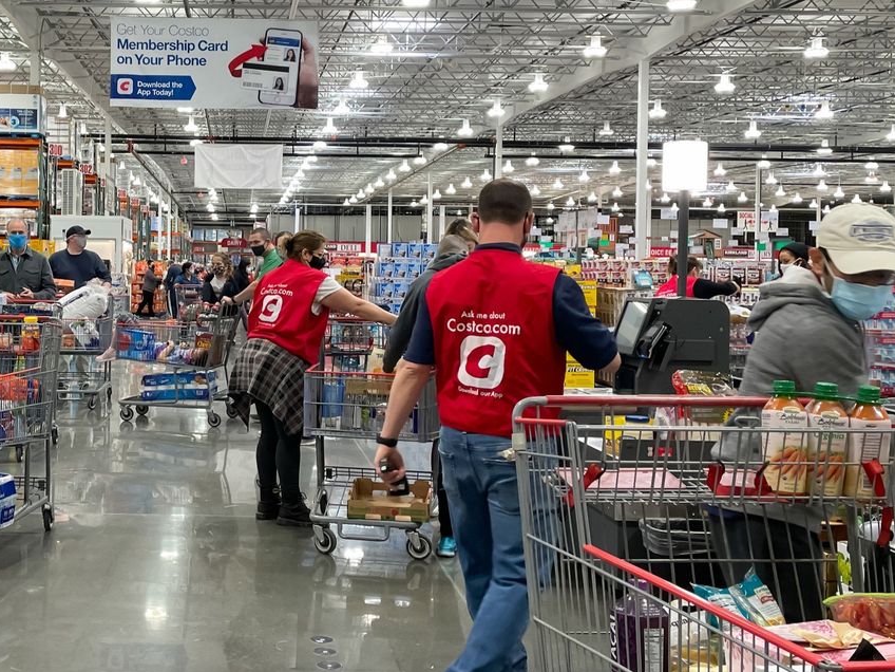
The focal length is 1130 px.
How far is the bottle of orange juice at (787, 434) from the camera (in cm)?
244.7
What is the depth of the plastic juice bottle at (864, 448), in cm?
243.9
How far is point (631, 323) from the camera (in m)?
5.05
